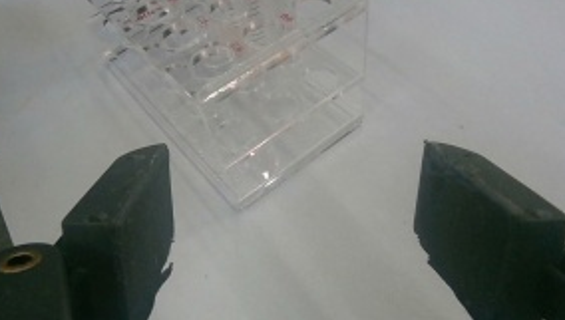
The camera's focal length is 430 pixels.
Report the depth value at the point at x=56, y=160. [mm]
236 millimetres
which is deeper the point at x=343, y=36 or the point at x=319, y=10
the point at x=343, y=36
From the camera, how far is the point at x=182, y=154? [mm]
229 millimetres
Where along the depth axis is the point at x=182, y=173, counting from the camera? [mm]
221 millimetres
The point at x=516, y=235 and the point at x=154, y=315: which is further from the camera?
the point at x=154, y=315
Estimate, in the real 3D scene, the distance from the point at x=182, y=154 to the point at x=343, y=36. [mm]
123 millimetres
